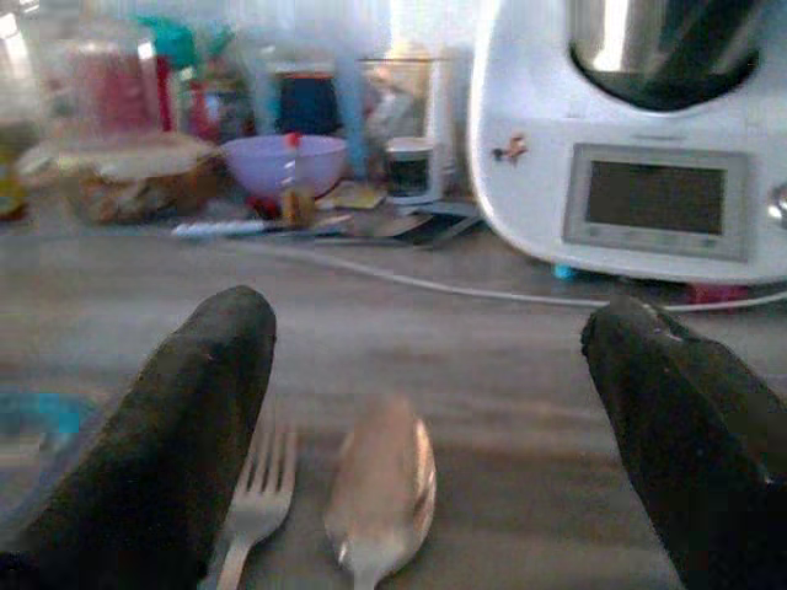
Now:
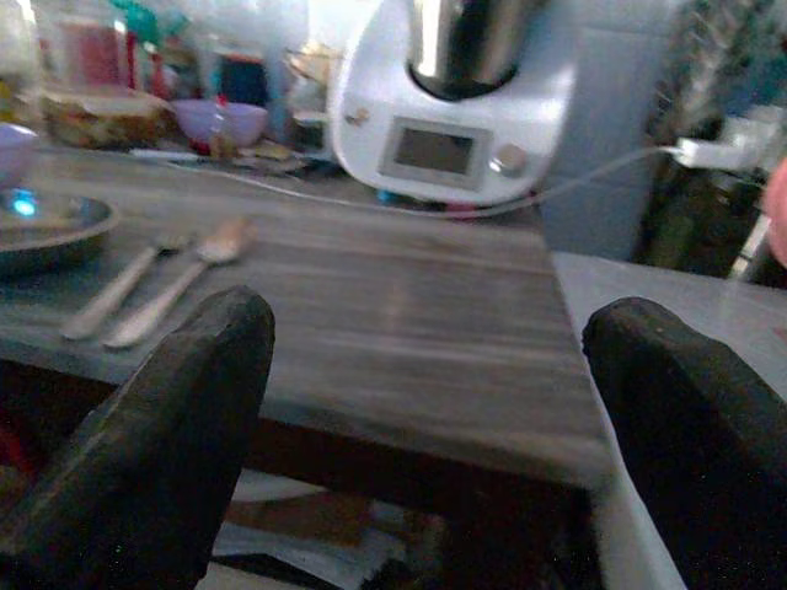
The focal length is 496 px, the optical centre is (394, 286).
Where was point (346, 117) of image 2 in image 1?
[490, 150]
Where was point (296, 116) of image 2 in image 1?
[391, 147]
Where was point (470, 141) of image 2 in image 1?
[718, 176]
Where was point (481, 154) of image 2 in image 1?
[742, 196]
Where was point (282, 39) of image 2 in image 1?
[356, 44]
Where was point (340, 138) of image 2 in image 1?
[485, 185]
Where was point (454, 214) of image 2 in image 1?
[709, 304]
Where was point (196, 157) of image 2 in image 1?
[262, 226]
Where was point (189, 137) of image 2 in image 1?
[249, 191]
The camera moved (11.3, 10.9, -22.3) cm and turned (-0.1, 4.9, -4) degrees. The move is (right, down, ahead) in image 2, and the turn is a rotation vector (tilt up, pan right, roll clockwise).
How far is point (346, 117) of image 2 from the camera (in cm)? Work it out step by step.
Same point in image 1: (490, 150)
Lens distortion: small
With the camera's turn undone = (490, 150) rotated by (0.1, -4.9, 4) degrees = (456, 156)
Disparity in x = 456 - 346 = 110 px
Pixels from centre = 456 - 394 = 62 px
Depth = (focal length * move right - pixels from centre * move ahead) / disparity = (496 * 11.3 - 62 * (-22.3)) / 110 = (5604.8 - (-1382.6)) / 110 = 6987.4 / 110 = 63.5 cm
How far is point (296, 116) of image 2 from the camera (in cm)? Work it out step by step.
Same point in image 1: (391, 147)
Lens distortion: small
With the camera's turn undone = (391, 147) rotated by (0.1, -4.9, 4) degrees = (358, 144)
Disparity in x = 358 - 296 = 62 px
Pixels from centre = 358 - 394 = -36 px
Depth = (focal length * move right - pixels from centre * move ahead) / disparity = (496 * 11.3 - (-36) * (-22.3)) / 62 = (5604.8 - 802.8) / 62 = 4802 / 62 = 77.5 cm
